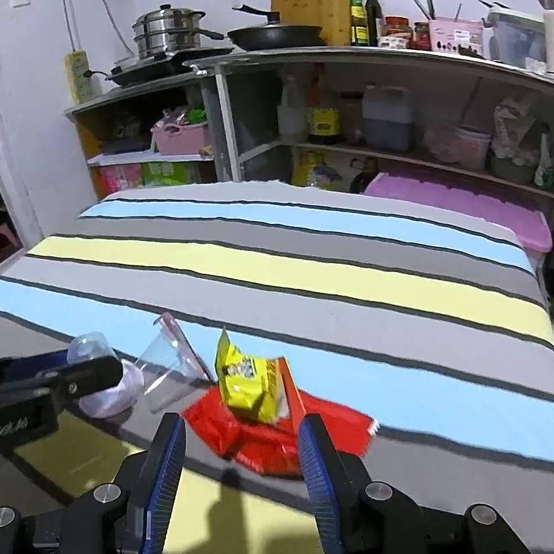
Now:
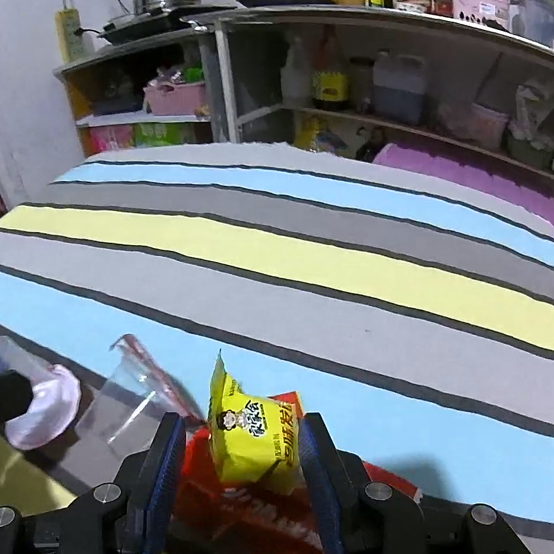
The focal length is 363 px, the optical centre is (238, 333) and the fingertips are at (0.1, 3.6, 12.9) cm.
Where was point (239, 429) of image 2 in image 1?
[238, 374]
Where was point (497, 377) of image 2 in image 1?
[442, 345]
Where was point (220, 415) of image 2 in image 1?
[224, 367]
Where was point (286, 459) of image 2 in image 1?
[269, 392]
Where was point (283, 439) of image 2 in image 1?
[267, 378]
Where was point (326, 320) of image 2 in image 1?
[306, 313]
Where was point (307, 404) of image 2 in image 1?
[292, 368]
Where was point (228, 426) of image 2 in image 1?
[230, 373]
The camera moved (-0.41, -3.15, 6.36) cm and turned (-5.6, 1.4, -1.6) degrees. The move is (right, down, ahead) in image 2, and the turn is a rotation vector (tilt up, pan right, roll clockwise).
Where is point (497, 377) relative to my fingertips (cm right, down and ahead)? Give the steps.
In image 1: (442, 345)
Lens distortion: too large to triangulate
Depth by eye ≈ 15.0 cm
Right of the camera ≈ 13.3 cm
Down from the camera ≈ 2.3 cm
From the fingertips = (right, down, depth) - fingertips = (13.3, 2.3, 15.0) - (0.1, 3.6, 12.9) = (13.2, -1.3, 2.1) cm
Would the fingertips close on that exact spot? no
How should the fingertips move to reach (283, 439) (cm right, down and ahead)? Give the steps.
In image 1: (267, 378)
Lens distortion: small
Without the rotation = (267, 378) rotated by (5.6, -1.4, 1.6) degrees = (257, 343)
Parallax in y = 343 - 439 = -96 px
Pixels from centre = 343 - 333 = 10 px
Depth = (focal length * move down - pixels from centre * move ahead) / parallax = (363 * (-3.15) - 10 * 6.36) / (-96) = (-1143.45 - 63.6) / (-96) = -1207.05 / (-96) = 12.6 cm
Right of the camera ≈ 1.6 cm
Down from the camera ≈ 3.8 cm
From the fingertips = (right, down, depth) - fingertips = (1.6, 3.8, 12.6) - (0.1, 3.6, 12.9) = (1.5, 0.2, -0.3) cm
Would the fingertips close on that exact spot? yes
